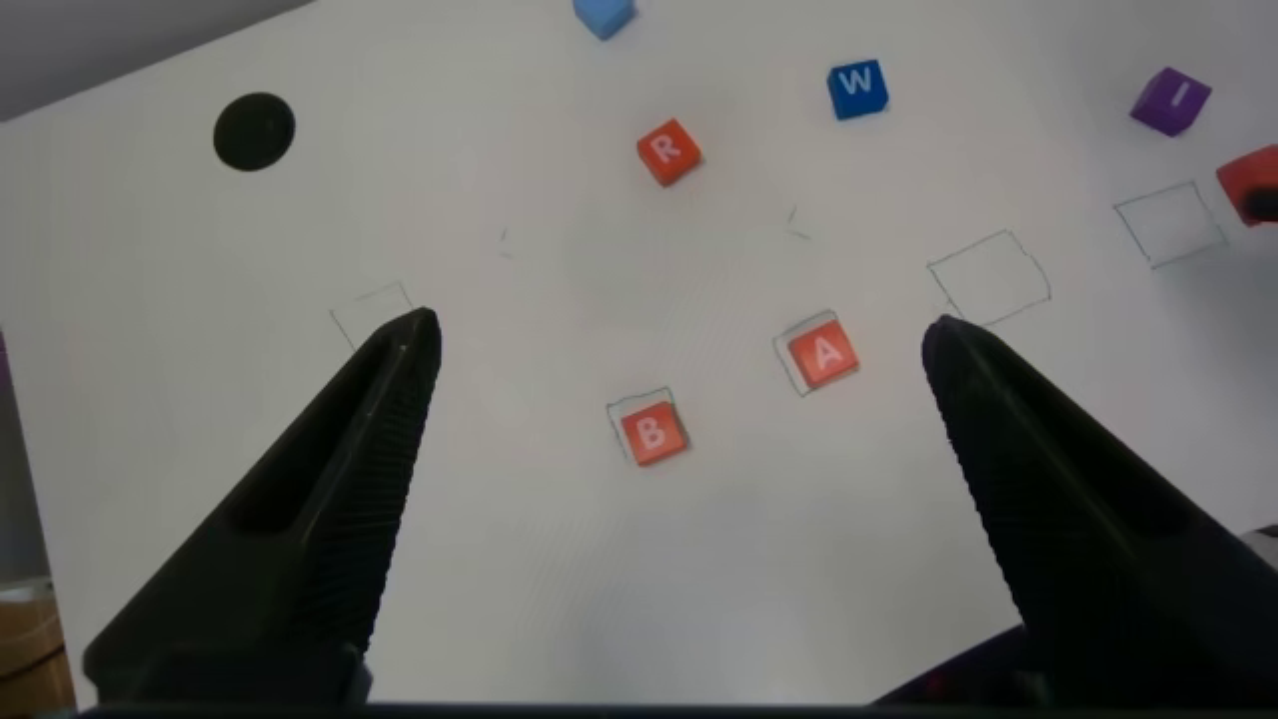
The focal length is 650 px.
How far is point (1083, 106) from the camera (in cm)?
41.1
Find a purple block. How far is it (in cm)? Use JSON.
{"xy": [1171, 98], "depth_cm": 39.3}
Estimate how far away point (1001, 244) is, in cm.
39.8
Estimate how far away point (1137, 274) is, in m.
0.390
